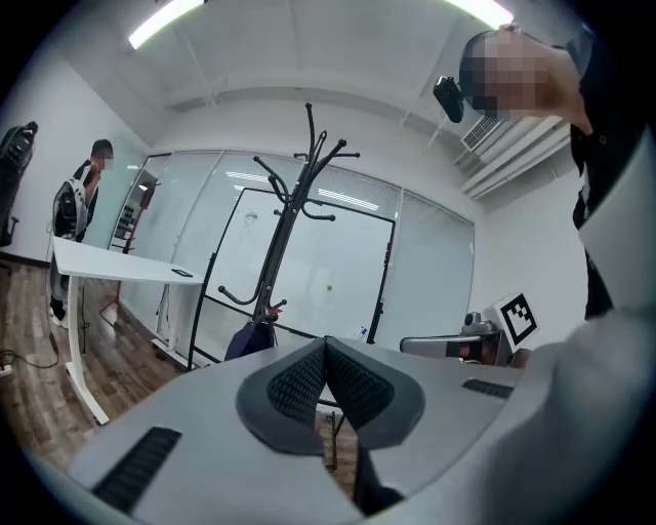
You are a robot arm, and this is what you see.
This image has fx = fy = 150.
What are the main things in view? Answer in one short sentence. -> There are two people, a coat rack, a whiteboard, a white desk, a backpack and a black-and-white square marker.
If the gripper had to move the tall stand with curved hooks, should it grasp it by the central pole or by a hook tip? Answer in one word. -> Pole
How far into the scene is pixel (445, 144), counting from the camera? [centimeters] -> 175.3 cm
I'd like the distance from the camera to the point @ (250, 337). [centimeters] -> 31.3 cm
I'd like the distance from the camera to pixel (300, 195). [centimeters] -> 46.5 cm
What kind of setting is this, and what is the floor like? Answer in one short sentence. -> It is an indoor office-like room with frosted glass panels and a brown wood-look floor.
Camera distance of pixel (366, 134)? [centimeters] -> 165.0 cm
